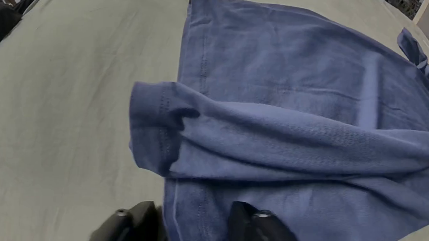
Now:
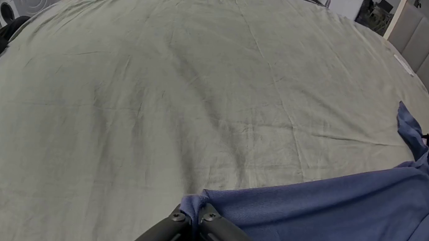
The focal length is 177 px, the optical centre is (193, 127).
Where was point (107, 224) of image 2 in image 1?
[94, 175]
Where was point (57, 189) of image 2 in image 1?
[51, 139]
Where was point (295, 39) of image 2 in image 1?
[320, 1]
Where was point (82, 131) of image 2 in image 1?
[83, 81]
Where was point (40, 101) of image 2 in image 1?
[46, 59]
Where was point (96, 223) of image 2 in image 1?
[84, 174]
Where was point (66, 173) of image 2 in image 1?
[61, 123]
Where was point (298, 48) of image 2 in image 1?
[323, 9]
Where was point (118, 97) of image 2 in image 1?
[123, 45]
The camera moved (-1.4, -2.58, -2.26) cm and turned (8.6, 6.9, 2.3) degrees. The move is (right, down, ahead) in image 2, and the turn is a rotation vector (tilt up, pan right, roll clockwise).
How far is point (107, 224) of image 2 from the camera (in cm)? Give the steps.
Match in image 1: (94, 175)
Lens distortion: too large to triangulate
Depth ≈ 12.7 cm
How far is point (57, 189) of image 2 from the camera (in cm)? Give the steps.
Match in image 1: (51, 139)
Lens distortion: too large to triangulate
Depth ≈ 13.8 cm
